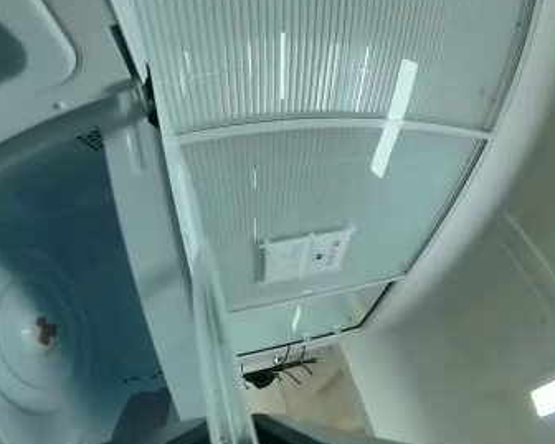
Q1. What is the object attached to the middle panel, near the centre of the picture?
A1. It is a white sheet or label with printing on it.

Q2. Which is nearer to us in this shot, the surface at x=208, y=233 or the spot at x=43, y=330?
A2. I'd say the spot at x=43, y=330.

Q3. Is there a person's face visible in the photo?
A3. No, there is not.

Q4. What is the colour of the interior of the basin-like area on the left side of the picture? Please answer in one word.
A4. Blue

